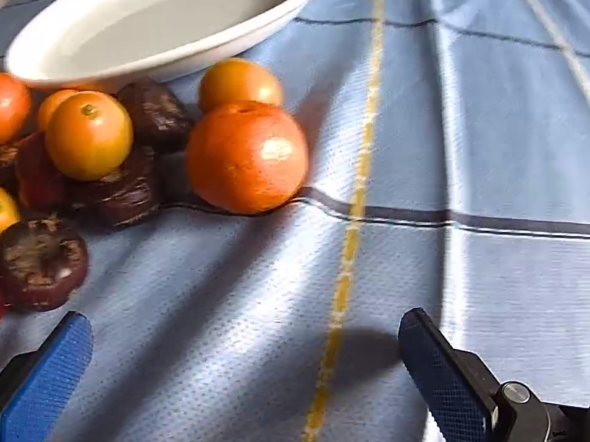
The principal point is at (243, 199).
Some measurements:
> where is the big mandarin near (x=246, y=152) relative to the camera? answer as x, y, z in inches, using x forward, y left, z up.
[5.2, 0.0, 0.7]
